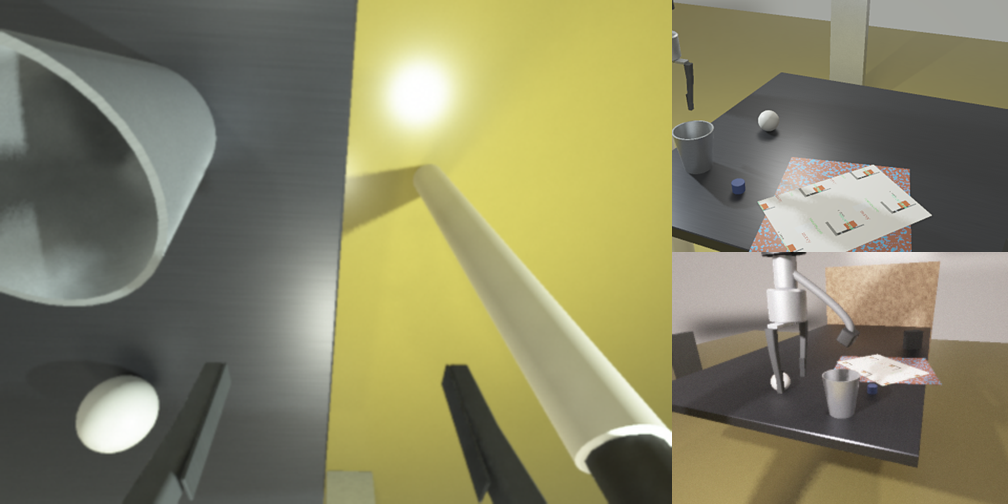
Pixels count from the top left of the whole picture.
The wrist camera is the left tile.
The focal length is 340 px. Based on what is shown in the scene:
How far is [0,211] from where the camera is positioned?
0.442 ft

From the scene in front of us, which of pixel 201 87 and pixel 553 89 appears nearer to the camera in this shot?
pixel 201 87

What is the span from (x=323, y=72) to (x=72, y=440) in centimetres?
42.8

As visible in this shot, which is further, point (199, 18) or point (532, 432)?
point (532, 432)

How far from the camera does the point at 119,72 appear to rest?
11.3 centimetres

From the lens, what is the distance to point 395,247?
1.15m

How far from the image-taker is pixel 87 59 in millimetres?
102

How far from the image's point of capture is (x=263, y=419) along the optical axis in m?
0.33

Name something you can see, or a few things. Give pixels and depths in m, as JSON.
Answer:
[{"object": "cup", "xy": [89, 170], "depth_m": 0.174}, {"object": "ball", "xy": [117, 414], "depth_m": 0.256}]

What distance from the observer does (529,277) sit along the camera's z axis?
51.5 centimetres

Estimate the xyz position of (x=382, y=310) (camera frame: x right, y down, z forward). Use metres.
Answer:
(0.178, 0.223, 1.296)

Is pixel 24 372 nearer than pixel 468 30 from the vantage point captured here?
Yes

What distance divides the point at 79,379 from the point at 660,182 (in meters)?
1.47

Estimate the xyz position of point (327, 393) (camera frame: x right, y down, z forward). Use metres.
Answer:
(-0.008, 0.130, 0.313)

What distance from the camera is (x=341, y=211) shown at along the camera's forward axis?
0.717 ft

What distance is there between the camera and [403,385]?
60.14 inches

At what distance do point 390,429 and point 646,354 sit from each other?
1172 millimetres

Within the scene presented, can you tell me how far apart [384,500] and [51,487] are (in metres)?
2.22
